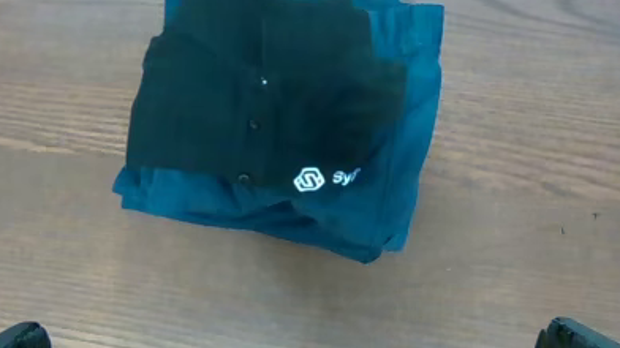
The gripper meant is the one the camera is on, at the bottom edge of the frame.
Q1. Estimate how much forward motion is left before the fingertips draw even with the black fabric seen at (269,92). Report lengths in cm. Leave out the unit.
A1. 32.8

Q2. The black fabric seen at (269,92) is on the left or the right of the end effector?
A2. left

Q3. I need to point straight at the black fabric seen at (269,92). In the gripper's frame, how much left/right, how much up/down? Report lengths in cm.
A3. 2.2 left, then 5.8 down

